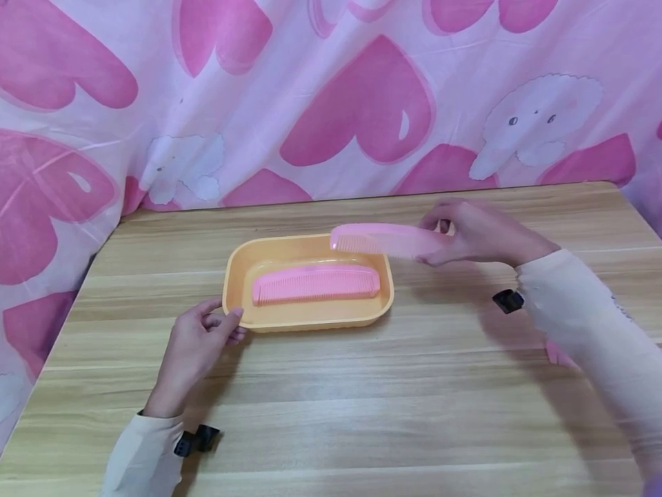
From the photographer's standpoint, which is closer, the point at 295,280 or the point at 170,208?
the point at 295,280

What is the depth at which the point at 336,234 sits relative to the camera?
43.9cm

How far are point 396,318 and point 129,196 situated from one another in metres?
0.540

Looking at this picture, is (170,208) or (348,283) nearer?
(348,283)

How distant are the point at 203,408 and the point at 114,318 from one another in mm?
214

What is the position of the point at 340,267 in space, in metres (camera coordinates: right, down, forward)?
(0.015, 0.032, 0.499)

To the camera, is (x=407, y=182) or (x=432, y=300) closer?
(x=432, y=300)

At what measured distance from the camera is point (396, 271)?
0.540 m

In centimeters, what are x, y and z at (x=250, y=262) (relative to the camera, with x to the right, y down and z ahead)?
(-13.7, 2.7, 54.5)

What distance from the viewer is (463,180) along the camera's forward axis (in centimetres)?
62.4

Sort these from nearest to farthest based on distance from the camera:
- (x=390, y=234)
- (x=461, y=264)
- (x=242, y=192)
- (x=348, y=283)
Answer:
(x=390, y=234), (x=348, y=283), (x=461, y=264), (x=242, y=192)

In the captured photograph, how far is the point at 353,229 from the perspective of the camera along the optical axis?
44.4cm

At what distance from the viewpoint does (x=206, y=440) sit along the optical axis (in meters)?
0.369

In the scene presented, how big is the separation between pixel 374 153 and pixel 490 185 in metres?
0.255

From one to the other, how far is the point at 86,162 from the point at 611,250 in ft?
2.831

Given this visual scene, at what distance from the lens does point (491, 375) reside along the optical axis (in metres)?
0.441

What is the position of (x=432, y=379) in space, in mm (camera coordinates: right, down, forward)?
(138, 196, 440)

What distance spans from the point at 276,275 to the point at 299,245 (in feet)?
0.262

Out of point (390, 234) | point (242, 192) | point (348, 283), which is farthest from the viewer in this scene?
point (242, 192)

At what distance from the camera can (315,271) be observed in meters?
0.493

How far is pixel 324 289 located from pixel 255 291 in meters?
0.106

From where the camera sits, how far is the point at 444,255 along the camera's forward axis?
0.398 meters

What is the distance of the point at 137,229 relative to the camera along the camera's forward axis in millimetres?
619
